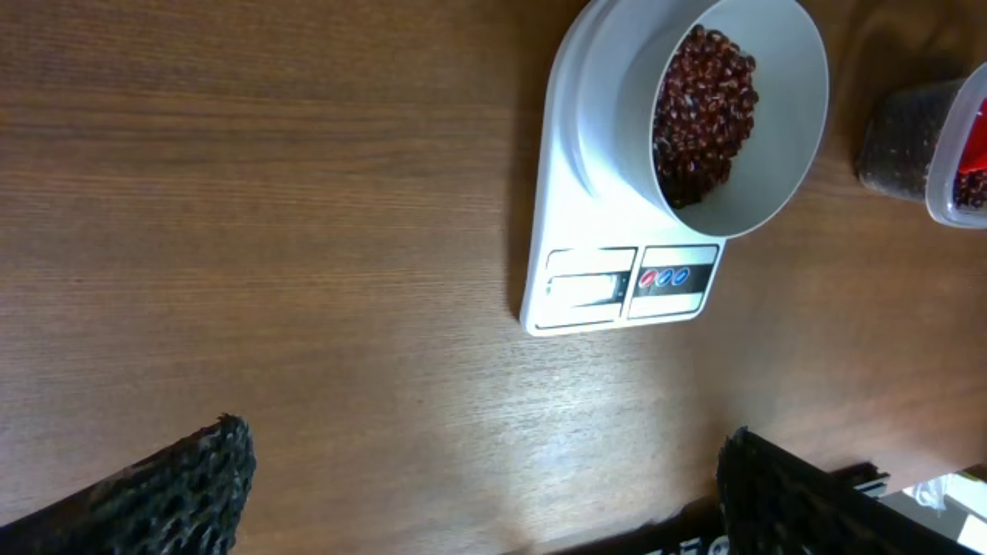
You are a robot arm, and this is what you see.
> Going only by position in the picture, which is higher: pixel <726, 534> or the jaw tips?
The jaw tips
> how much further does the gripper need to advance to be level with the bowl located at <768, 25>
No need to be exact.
~22 centimetres
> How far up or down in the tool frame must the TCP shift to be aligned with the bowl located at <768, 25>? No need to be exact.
8 centimetres up
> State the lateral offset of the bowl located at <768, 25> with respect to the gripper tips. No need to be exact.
14 centimetres to the right
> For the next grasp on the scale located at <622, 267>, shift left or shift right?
Right
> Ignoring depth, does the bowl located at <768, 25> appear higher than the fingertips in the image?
Yes
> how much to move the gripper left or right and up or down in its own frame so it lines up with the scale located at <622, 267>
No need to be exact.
8 centimetres to the right; 7 centimetres down
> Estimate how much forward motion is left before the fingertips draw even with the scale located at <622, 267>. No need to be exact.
~23 centimetres
